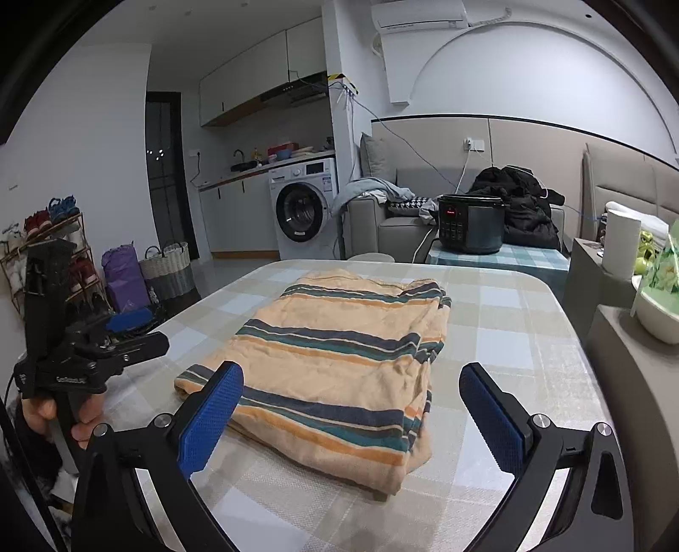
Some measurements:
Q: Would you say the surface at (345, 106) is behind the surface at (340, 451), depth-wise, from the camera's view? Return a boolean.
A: true
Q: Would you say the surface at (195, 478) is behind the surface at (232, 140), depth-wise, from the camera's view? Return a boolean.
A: false
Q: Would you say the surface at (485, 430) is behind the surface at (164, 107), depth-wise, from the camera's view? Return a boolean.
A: false
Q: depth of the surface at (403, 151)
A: about 2.26m
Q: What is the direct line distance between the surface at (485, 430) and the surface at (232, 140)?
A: about 3.58m
